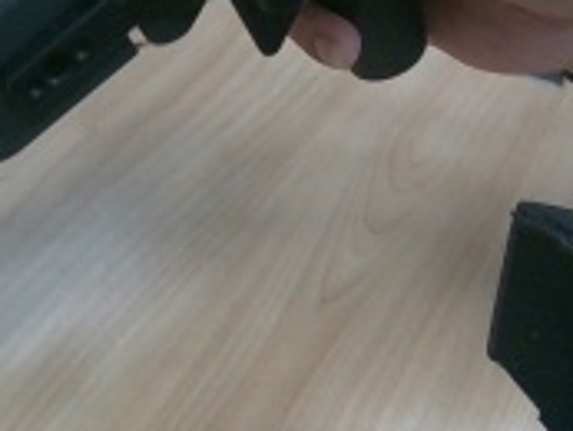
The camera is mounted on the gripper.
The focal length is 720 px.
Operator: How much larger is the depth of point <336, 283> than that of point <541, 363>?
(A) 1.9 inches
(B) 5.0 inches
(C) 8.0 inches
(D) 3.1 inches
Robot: (C)
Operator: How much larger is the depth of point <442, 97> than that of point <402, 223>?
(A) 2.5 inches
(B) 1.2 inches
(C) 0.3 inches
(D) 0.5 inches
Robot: (A)
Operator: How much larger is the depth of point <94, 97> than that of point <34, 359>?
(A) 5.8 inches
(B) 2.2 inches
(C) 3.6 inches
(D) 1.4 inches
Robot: (C)
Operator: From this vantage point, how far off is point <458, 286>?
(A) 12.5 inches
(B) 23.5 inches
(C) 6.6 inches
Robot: (A)
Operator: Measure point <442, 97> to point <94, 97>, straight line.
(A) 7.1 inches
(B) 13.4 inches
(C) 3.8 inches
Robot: (A)
